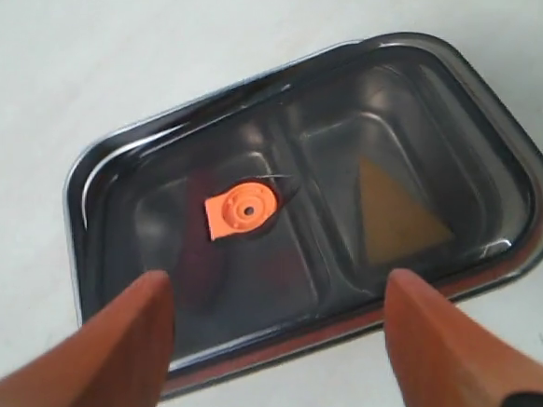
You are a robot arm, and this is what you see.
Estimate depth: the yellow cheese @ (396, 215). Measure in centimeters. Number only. 28.6
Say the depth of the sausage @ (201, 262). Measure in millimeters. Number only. 298
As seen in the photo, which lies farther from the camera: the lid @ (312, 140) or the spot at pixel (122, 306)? lid @ (312, 140)
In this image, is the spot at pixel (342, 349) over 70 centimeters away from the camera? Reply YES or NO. NO
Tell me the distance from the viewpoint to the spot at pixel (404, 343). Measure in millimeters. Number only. 105
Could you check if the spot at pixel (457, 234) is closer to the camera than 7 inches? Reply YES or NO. NO
